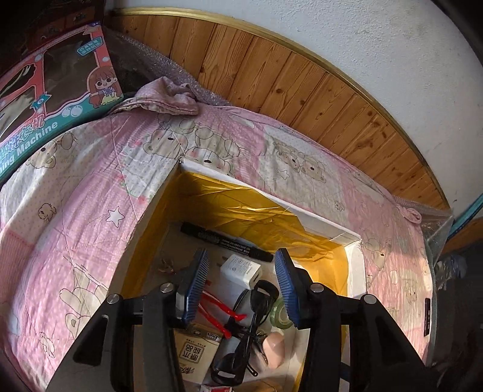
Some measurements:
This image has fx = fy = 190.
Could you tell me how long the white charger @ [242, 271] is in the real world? around 0.051 m
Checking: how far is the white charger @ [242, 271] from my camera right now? around 0.228 m
